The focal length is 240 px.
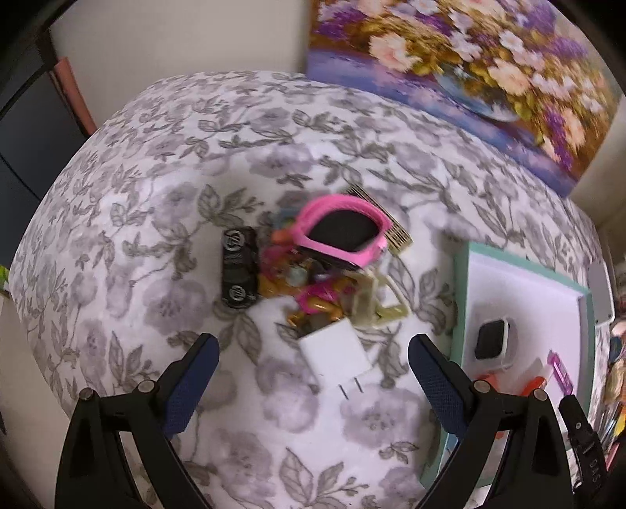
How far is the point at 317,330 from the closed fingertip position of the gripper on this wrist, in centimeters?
3.8

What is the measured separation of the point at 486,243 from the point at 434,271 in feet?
0.287

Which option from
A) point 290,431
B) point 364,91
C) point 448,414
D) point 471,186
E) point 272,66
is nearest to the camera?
point 448,414

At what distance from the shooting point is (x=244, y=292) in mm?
183

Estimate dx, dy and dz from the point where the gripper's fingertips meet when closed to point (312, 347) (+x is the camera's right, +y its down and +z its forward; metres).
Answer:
(0.001, 0.019, 0.029)

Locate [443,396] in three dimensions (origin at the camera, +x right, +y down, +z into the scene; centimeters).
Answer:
(4.9, 4.8, 7.1)

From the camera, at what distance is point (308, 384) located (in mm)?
172

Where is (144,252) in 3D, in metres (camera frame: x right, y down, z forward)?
(-0.180, -0.018, 0.213)

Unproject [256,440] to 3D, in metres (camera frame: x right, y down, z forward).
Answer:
(-0.044, 0.136, 0.152)

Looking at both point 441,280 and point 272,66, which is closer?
point 441,280

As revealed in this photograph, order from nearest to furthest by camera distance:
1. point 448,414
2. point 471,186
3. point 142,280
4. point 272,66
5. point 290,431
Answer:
point 448,414 < point 290,431 < point 142,280 < point 471,186 < point 272,66

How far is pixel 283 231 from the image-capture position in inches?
7.82

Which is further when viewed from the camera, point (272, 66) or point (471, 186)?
point (272, 66)

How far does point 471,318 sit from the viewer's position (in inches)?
7.40

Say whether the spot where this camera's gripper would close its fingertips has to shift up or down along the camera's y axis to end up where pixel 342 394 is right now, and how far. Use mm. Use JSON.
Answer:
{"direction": "down", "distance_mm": 63}

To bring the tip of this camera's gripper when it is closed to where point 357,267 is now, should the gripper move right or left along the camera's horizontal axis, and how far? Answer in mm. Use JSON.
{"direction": "right", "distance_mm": 29}

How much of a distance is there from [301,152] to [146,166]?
0.229 meters

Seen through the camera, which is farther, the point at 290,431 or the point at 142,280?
the point at 142,280

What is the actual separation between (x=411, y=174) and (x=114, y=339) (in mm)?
378

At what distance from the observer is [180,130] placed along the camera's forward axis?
29.6cm

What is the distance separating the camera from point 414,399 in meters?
0.165

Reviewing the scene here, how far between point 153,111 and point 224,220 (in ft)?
1.249

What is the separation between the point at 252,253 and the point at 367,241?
0.093 m

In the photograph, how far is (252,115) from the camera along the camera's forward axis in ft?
0.989

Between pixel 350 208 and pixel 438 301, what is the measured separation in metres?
0.119

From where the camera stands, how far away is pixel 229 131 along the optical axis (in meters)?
0.287

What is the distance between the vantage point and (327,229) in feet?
0.536
